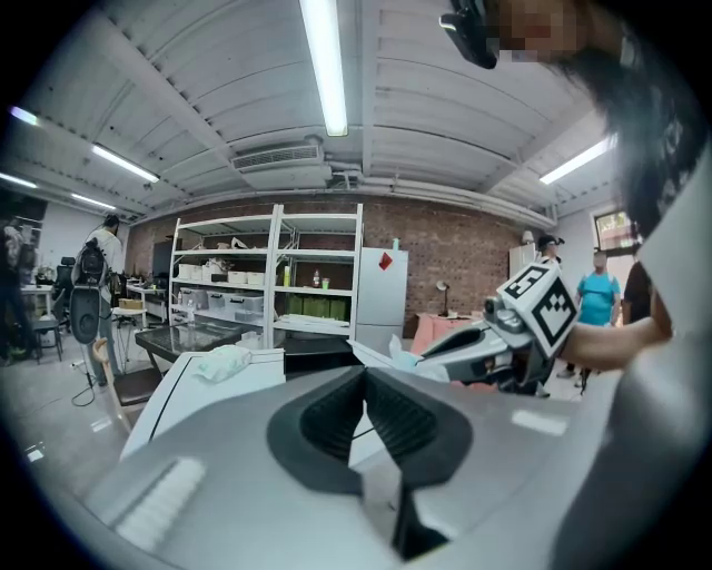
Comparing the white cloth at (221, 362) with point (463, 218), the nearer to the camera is the white cloth at (221, 362).
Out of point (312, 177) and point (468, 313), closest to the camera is point (312, 177).
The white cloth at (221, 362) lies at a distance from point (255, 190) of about 3.09 m.
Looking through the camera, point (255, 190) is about 2.42 m away.
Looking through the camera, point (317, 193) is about 2.43 m away.
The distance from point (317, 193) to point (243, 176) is 1.19 m.
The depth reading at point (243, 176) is 1.95 m.
